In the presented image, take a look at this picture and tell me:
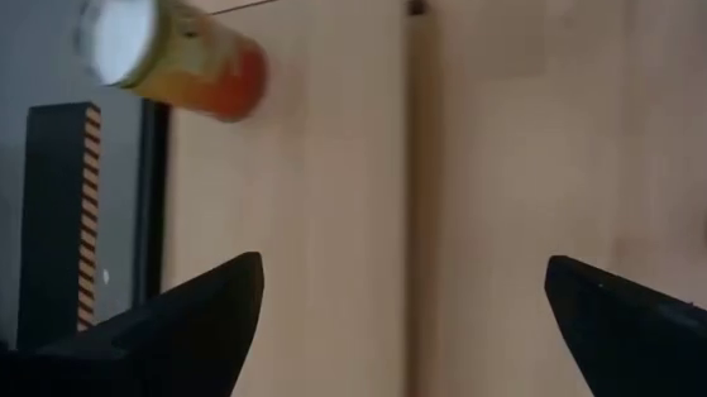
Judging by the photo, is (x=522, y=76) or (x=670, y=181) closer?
(x=670, y=181)

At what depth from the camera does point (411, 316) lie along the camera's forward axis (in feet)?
0.974

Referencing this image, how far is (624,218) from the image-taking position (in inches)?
9.51

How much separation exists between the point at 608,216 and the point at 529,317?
0.082 m

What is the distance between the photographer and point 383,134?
0.262 metres

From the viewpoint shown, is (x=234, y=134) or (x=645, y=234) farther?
(x=234, y=134)

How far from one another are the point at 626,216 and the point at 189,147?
31.7 cm

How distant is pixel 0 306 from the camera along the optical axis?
1.583 meters

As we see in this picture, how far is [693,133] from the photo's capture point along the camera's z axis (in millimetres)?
228

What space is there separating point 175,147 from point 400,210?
0.655 ft

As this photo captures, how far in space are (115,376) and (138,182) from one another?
37.7cm

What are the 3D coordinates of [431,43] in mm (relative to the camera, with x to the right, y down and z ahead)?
(57, -113, 298)

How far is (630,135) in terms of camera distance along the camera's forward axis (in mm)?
242

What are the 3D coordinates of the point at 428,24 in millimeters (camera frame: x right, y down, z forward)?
(55, -128, 300)

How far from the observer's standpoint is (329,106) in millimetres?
280

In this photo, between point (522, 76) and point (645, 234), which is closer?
point (645, 234)

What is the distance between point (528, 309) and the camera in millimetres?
263

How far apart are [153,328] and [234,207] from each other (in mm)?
253

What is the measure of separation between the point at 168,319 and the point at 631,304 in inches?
3.30

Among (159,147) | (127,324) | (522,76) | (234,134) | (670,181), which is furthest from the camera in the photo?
(159,147)

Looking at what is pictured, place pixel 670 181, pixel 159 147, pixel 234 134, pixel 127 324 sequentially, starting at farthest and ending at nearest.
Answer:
pixel 159 147
pixel 234 134
pixel 670 181
pixel 127 324

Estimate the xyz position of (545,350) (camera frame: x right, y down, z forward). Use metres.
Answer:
(0.126, 0.100, 0.257)

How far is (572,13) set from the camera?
25.8cm
